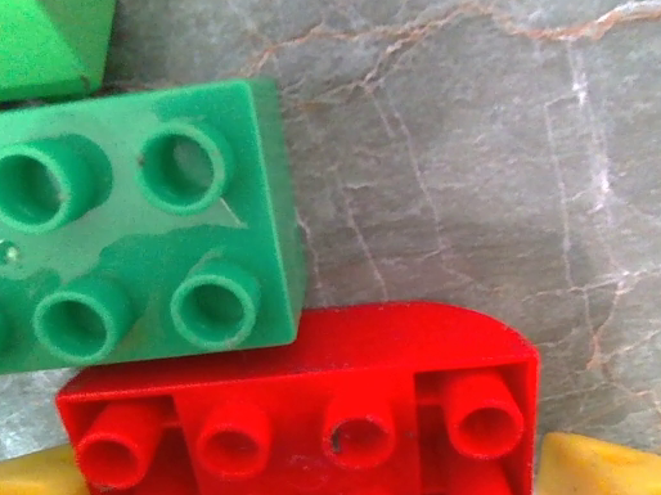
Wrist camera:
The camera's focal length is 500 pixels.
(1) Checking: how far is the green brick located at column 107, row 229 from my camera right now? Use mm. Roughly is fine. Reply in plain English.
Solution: I'd estimate 56 mm.
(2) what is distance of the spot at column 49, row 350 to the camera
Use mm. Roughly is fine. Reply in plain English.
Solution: That's 58 mm.
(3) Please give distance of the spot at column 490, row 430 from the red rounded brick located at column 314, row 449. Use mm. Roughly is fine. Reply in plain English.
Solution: They're about 23 mm apart.
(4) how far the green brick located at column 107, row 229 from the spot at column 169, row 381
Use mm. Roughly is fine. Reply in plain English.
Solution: My estimate is 22 mm.
